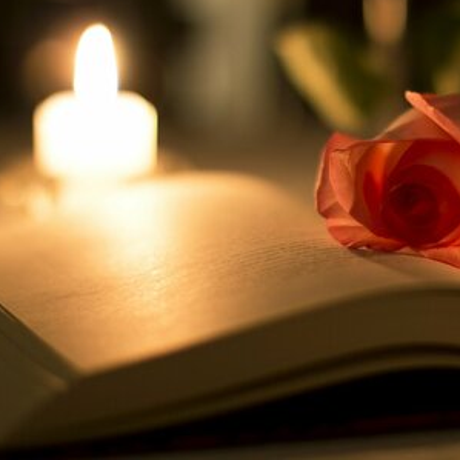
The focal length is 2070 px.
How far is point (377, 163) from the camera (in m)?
0.517
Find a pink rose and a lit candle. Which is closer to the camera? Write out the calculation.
Pink rose: at (442, 182), depth: about 51.1 cm
Lit candle: at (96, 120), depth: about 71.4 cm
Compare the depths: 51.1 < 71.4
Closer: pink rose
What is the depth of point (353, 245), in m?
0.500
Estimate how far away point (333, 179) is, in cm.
50.5
